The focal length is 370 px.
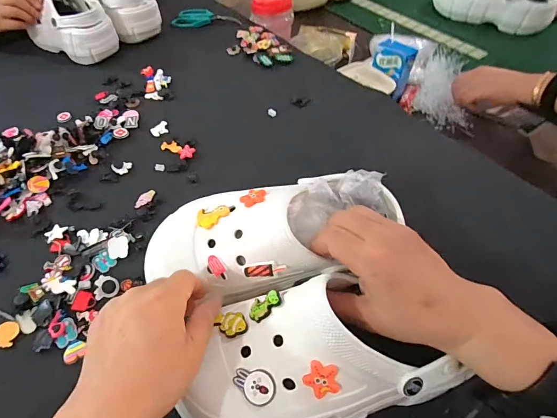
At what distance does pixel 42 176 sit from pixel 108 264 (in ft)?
0.606

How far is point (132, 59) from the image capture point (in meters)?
0.696

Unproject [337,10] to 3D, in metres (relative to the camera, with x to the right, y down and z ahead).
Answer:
(0.159, -0.566, 1.067)

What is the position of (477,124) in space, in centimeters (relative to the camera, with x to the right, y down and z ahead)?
(37.1, -16.2, 76.8)

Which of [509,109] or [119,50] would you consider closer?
[119,50]

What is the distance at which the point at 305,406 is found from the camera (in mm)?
269

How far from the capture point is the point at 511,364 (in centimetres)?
27.4

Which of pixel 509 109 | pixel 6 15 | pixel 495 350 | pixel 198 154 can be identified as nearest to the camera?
pixel 495 350

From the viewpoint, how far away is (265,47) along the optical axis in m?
0.712

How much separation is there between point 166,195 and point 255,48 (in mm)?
394

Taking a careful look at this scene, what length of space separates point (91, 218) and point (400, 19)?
979 mm

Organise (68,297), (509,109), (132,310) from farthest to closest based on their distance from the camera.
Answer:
(509,109) > (68,297) > (132,310)

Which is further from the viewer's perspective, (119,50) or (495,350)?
(119,50)

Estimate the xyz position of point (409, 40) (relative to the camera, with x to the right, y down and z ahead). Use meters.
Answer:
(0.279, -0.371, 0.852)

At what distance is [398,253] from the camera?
0.289 meters

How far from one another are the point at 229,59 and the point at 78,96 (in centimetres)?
30.4

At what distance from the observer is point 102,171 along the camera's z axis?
48.9 centimetres

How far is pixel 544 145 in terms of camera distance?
0.788 m

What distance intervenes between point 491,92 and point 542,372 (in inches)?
24.09

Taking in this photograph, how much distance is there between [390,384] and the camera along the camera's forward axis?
0.282 meters

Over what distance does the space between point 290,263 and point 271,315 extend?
0.152 ft

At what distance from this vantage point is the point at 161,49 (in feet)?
2.356

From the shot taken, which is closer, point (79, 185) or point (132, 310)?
point (132, 310)
